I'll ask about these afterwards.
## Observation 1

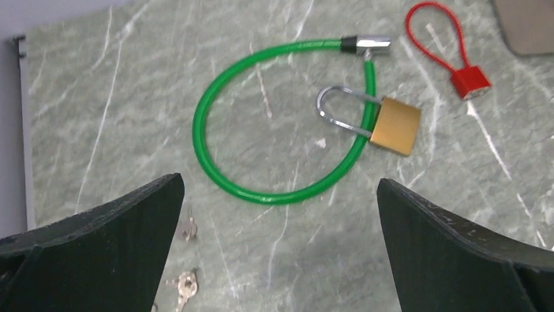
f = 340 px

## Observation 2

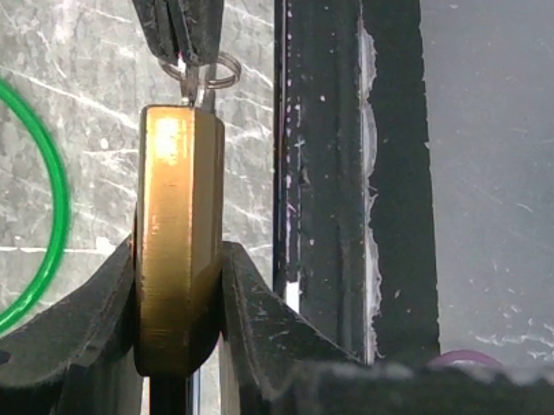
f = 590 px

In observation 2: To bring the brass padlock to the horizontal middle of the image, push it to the right.
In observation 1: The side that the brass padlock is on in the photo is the right.
